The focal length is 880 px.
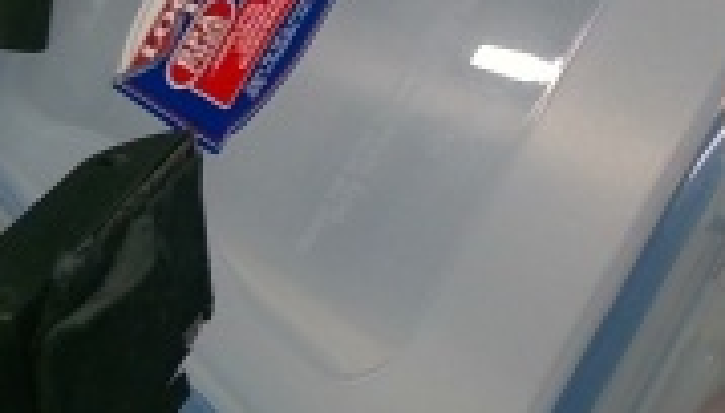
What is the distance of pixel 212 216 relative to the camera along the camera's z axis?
5.79 inches

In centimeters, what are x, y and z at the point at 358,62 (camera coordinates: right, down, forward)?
(0.0, -2.3, 13.7)

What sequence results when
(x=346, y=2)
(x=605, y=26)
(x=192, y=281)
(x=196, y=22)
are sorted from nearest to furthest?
(x=192, y=281)
(x=605, y=26)
(x=346, y=2)
(x=196, y=22)

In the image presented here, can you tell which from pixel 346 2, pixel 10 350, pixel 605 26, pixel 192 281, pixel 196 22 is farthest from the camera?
pixel 196 22

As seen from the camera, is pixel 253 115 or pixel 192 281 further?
pixel 253 115

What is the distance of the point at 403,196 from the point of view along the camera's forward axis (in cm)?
12.4

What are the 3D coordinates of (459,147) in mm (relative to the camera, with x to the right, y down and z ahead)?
(14, -8, 120)

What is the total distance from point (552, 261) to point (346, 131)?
42mm

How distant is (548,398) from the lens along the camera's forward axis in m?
0.102

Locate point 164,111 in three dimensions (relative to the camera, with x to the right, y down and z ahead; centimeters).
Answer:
(-3.5, -1.8, 16.4)

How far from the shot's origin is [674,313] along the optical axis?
9.7 centimetres

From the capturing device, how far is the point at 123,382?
0.078 m

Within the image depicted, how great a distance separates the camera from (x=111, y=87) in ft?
0.588

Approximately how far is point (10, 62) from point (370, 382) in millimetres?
138

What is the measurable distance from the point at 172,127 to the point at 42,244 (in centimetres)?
8.7

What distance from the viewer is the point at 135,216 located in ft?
0.271

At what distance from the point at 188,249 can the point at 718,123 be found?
0.061m

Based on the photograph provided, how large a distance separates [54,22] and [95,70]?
2.8cm

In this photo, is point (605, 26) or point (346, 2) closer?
point (605, 26)

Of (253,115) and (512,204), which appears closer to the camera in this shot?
(512,204)

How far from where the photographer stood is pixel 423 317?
0.380 feet

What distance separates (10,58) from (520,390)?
158 mm

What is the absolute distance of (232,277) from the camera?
0.458ft
